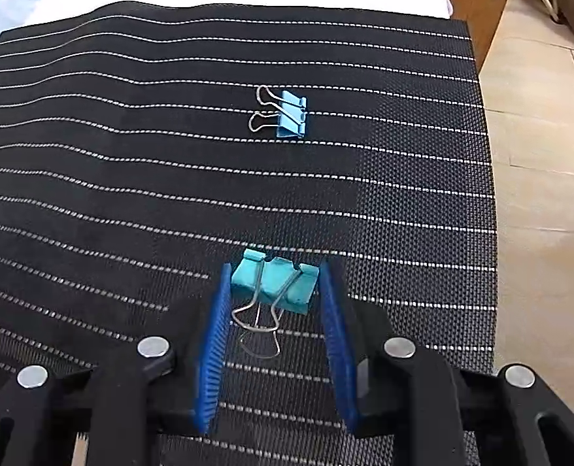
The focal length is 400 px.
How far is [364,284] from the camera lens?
18.8 centimetres

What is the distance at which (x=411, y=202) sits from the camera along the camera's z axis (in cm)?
20.1

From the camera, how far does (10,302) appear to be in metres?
0.20

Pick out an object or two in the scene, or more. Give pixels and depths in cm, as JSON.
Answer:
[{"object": "teal binder clip", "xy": [272, 278], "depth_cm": 12.6}, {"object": "black striped mat", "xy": [140, 175], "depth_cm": 22.0}, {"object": "blue binder clip", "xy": [291, 113], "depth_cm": 21.7}]

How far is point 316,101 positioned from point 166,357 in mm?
185

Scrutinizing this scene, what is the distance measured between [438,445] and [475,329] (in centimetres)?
13.5

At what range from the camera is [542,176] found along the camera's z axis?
701mm

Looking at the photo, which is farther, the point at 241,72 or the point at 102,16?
the point at 102,16

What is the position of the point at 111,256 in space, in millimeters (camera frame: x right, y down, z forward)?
(-95, 15, 204)

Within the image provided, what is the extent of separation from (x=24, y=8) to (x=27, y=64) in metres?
0.28

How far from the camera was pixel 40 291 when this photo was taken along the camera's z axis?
0.648 ft

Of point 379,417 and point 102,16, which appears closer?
point 379,417

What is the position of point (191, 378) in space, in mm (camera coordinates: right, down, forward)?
(-19, 30, 77)

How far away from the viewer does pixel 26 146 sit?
0.23m

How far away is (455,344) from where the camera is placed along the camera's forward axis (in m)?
0.17

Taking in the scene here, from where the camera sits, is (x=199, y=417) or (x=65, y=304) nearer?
(x=199, y=417)

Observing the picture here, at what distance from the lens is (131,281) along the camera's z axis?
0.653 feet

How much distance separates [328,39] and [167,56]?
0.11m
